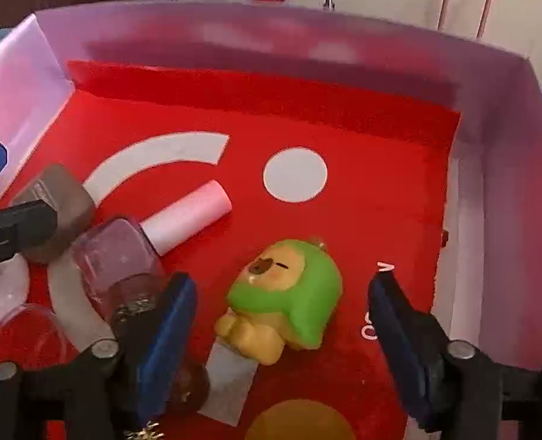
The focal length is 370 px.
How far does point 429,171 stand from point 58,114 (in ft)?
0.806

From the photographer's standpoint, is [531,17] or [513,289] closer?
[513,289]

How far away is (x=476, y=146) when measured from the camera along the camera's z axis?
171 mm

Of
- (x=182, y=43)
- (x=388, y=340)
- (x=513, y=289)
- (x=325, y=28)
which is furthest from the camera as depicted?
(x=182, y=43)

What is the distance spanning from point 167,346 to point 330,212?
4.09 inches

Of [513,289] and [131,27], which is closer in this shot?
[513,289]

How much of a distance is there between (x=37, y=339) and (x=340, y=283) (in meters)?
0.144

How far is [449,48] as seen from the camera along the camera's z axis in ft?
0.455

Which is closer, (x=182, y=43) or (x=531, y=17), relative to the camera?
(x=182, y=43)

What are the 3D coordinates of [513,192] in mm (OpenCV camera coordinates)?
(103, -10, 131)

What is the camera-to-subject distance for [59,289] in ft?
0.522

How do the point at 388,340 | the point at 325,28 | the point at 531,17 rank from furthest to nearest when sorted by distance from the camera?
the point at 531,17 → the point at 325,28 → the point at 388,340

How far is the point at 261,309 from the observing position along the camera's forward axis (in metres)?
0.117

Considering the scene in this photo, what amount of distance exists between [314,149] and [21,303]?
0.554 feet

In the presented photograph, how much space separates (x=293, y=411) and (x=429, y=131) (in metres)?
0.143

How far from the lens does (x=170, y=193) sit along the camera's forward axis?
0.183m

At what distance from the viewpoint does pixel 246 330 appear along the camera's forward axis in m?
0.118

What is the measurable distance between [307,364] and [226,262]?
5.8 cm

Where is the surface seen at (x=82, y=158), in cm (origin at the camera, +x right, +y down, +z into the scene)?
(-11.6, -3.5, 20.1)

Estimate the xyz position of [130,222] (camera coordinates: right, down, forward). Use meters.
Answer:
(-0.063, 0.002, 0.155)

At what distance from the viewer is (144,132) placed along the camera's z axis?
20.5 cm

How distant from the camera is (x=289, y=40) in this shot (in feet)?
0.535

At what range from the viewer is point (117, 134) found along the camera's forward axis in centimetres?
20.6
